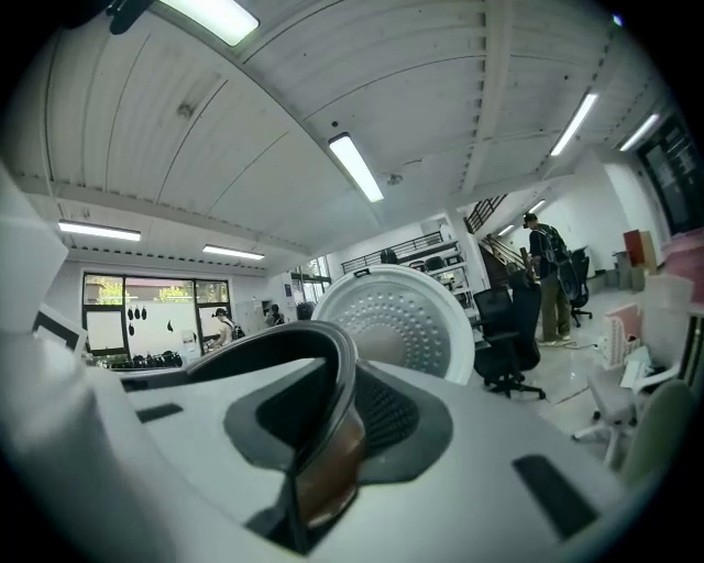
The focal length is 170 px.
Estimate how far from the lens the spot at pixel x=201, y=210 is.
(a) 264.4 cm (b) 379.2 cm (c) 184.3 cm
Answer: (c)
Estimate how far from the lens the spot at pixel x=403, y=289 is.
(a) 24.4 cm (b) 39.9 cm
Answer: (a)
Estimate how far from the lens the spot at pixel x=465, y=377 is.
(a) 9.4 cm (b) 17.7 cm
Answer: (b)
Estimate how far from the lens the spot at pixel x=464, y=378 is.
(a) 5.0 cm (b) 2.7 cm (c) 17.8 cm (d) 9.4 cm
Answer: (c)
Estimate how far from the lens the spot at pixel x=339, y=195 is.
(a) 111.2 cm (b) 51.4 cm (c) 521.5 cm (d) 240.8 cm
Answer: (d)
